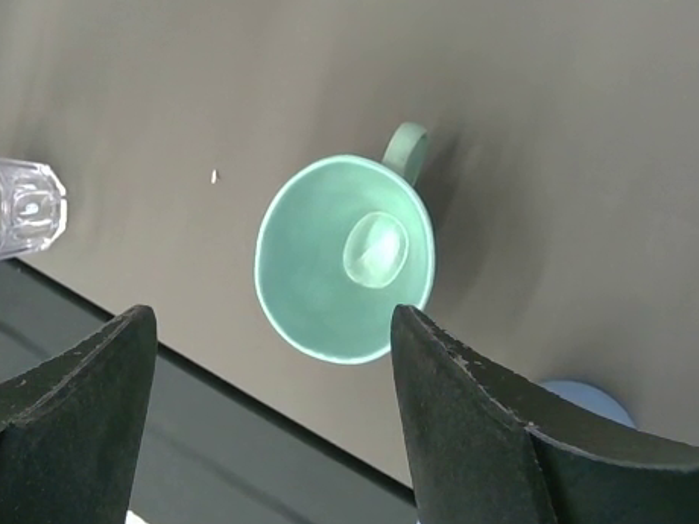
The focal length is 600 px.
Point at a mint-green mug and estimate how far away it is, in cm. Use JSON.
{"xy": [345, 249], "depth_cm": 32.7}
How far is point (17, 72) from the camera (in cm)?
44.6
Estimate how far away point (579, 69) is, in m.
0.276
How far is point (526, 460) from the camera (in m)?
0.068
